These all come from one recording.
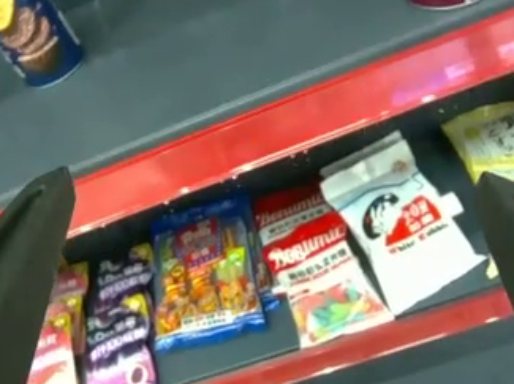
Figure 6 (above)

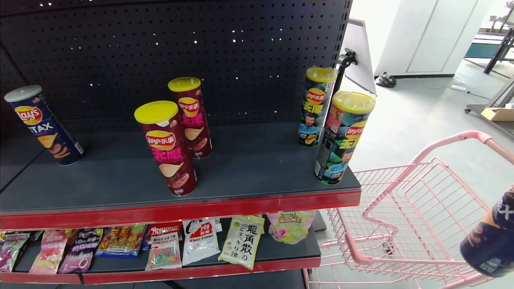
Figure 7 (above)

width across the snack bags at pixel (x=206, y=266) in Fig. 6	0.160 meters
